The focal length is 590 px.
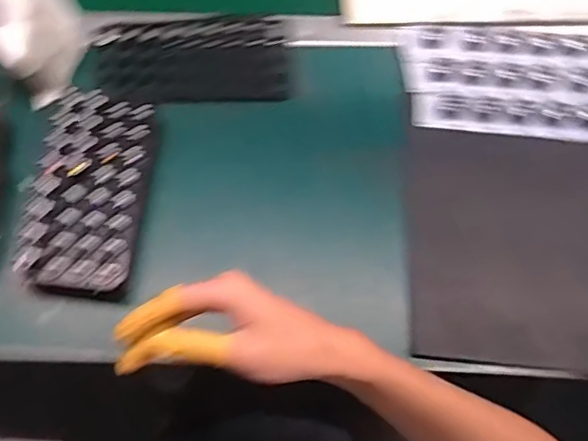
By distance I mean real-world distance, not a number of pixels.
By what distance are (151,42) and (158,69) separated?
0.127 feet

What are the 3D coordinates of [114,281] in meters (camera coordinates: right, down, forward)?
(-0.157, 0.053, 0.496)

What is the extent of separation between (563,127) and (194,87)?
37.4 centimetres

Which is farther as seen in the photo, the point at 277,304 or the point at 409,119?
the point at 409,119

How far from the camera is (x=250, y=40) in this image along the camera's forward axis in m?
0.635

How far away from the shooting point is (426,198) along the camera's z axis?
0.621m

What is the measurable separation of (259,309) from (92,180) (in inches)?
9.30

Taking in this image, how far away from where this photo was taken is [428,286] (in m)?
0.545

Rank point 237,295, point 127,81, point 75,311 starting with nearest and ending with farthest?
point 237,295 → point 75,311 → point 127,81

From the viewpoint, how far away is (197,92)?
61.5cm

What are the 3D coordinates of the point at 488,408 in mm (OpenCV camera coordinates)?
(146, 143, 475)

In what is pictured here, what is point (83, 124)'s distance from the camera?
0.536 metres

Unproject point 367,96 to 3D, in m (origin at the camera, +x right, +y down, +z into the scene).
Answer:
(0.076, -0.133, 0.644)

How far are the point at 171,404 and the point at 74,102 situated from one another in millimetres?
339

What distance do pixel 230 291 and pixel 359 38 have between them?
1.260ft

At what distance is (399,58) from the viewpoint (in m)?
0.646

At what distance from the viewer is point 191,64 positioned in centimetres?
62.4

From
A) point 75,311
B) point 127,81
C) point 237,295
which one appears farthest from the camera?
point 127,81

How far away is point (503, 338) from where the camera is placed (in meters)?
0.545

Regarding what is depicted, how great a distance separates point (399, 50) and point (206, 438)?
46.7cm

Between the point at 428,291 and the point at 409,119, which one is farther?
the point at 409,119

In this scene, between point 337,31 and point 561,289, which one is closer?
point 561,289

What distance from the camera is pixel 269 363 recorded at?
385mm
